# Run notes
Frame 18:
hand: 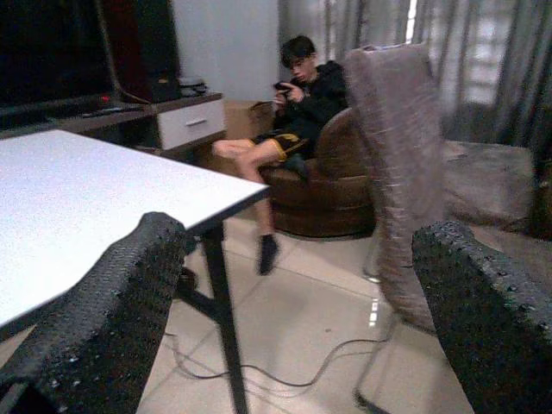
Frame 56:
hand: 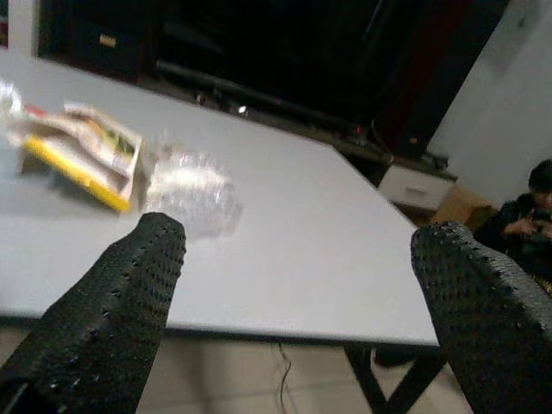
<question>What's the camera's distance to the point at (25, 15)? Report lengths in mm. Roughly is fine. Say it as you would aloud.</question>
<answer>one thousand seventy-five millimetres</answer>
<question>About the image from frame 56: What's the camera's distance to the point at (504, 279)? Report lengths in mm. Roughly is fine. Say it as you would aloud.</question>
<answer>sixty-nine millimetres</answer>
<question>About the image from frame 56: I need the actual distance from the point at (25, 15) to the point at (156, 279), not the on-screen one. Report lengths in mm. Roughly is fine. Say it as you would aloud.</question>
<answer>one thousand three hundred seventy-seven millimetres</answer>
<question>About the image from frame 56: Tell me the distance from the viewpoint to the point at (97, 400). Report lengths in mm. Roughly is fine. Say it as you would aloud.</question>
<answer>fifty-eight millimetres</answer>
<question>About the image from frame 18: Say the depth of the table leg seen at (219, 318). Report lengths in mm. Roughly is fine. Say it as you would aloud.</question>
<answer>five hundred ninety-seven millimetres</answer>
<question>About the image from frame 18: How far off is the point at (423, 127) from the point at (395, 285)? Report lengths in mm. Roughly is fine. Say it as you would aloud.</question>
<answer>three hundred fifty-eight millimetres</answer>
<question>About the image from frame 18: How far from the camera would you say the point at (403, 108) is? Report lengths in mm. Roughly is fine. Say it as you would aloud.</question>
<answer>seven hundred eight millimetres</answer>
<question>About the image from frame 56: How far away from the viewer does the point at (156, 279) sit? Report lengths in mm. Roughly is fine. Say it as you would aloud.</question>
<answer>seventy-seven millimetres</answer>
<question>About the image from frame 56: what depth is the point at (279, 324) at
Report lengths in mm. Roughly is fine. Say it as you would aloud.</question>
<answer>three hundred seven millimetres</answer>
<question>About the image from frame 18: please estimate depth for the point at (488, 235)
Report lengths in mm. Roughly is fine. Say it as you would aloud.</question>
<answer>eight hundred ten millimetres</answer>
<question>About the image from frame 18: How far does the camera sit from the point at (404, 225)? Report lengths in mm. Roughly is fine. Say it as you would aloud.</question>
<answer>six hundred sixty-three millimetres</answer>
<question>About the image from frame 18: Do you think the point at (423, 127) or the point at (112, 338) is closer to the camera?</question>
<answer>the point at (112, 338)</answer>
